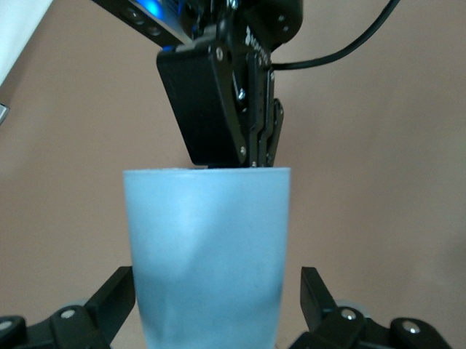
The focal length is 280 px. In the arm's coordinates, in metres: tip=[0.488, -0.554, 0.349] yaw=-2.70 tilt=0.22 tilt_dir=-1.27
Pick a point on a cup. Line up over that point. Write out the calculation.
Cup: pixel (207, 255)
Where the gripper would land: (217, 284)
Offset right in the image ~ -0.002 m
Offset up in the image ~ 0.023 m
Image right, in the arm's axes = (cos(yaw), sin(yaw)) = (cos(-2.70), sin(-2.70)) = (-0.904, -0.427)
Image up, in the arm's axes = (-sin(yaw), cos(yaw)) = (0.427, -0.904)
Move = offset right * image right + offset up * image up = -0.002 * (-0.904, -0.427) + 0.023 * (0.427, -0.904) = (0.012, -0.020) m
Goal = tip + move = (0.488, -0.554) + (0.012, -0.020) = (0.500, -0.574) m
Length of the move = sqrt(0.012**2 + (-0.020)**2) = 0.023 m
Lined up to begin with (within 0.02 m)? 0.023 >= 0.02, so no
